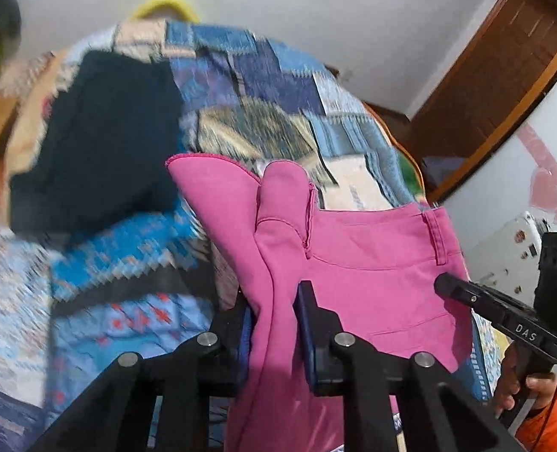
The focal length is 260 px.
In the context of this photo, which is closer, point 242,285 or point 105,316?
point 242,285

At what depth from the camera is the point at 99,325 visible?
6.40 inches

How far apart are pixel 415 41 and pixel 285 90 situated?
170.5 cm

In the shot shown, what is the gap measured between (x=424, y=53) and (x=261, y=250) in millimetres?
2308

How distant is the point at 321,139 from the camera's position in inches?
19.88

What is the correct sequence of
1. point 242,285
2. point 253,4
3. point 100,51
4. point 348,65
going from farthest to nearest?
1. point 348,65
2. point 253,4
3. point 100,51
4. point 242,285

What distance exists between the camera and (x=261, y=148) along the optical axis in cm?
36.1

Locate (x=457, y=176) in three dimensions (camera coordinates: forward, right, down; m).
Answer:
(1.186, 0.992, -0.270)

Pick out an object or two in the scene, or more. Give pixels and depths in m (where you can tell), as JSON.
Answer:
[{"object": "patchwork bedspread", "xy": [266, 90], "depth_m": 0.548}, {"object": "wooden door", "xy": [488, 77]}, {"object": "dark folded garment", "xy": [104, 141], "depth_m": 0.276}]

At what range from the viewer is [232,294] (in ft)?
0.66

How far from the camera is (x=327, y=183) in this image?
42.7cm

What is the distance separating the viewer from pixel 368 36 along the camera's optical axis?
134.8cm

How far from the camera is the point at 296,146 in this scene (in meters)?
0.44

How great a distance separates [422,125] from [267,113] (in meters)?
2.14

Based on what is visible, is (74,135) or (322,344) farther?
(74,135)

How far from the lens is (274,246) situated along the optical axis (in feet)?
0.38

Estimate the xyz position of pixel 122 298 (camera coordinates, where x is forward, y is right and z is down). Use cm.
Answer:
(17.9, -12.6, 5.9)

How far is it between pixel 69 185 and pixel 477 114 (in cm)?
230.5
